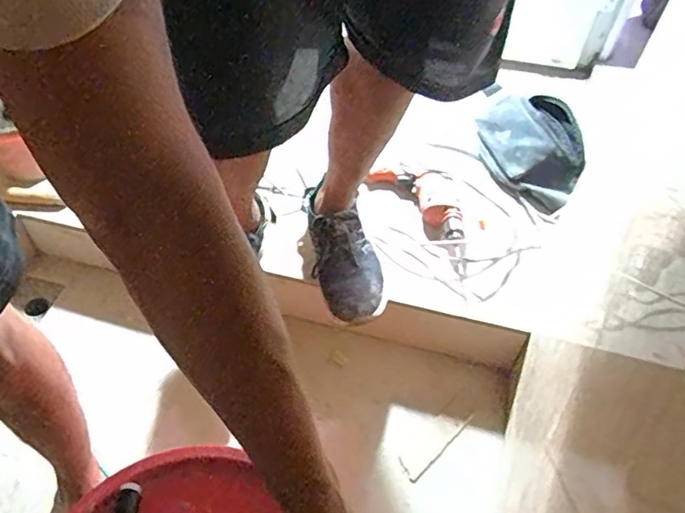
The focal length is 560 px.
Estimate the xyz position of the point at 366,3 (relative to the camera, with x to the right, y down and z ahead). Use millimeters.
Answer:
(27, -287, 638)

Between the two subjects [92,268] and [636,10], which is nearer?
[92,268]

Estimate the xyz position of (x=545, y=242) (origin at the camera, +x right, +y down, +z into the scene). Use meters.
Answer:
(0.371, -0.025, 1.054)

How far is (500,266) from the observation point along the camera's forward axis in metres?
1.029

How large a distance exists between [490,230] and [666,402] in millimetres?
394

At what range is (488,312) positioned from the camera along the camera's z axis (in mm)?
977

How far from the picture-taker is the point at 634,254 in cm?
100.0

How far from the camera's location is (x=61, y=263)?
3.558ft

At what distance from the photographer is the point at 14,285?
525mm

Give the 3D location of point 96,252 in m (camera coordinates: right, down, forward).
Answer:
(-0.487, -0.007, 1.085)

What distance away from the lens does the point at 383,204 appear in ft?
3.583

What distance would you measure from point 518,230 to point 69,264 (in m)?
0.868

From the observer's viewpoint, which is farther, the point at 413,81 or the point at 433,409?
the point at 433,409

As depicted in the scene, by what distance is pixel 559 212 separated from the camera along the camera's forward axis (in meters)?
1.078

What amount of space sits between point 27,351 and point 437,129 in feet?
2.972

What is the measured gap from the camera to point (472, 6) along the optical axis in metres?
0.615

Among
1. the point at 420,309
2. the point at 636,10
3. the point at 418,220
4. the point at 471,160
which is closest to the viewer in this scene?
the point at 420,309

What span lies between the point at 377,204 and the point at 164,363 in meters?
0.498

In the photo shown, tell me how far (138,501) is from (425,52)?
573mm

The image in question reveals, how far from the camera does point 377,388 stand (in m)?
1.043

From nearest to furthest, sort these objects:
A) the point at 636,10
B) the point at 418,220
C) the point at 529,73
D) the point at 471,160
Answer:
the point at 418,220
the point at 471,160
the point at 529,73
the point at 636,10

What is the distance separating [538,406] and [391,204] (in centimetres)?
45.0

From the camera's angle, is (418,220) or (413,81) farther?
(418,220)
